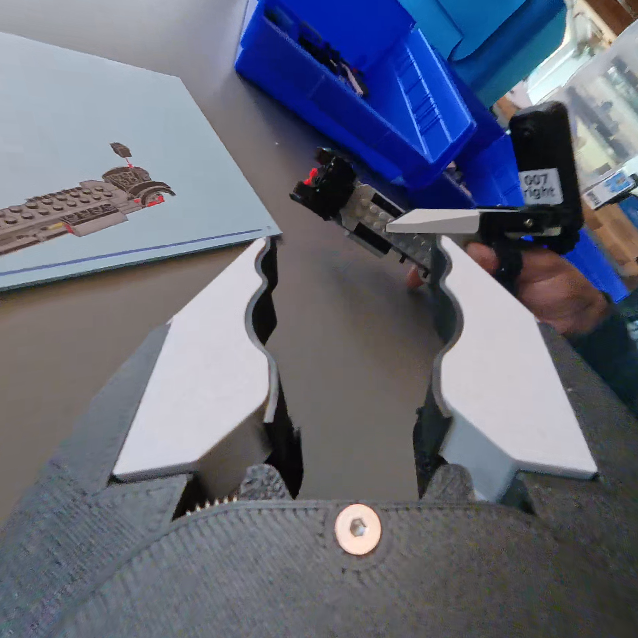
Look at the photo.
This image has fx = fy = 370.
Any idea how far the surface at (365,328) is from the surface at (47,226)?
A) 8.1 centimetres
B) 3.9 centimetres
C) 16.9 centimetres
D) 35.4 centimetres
C
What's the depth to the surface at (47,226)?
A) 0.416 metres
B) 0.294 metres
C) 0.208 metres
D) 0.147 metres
D
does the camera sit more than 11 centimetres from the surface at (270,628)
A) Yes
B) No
B
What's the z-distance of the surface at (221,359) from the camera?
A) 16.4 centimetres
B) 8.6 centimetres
B
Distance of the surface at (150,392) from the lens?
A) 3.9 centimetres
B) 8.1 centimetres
B
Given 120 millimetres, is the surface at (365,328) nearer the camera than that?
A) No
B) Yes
A
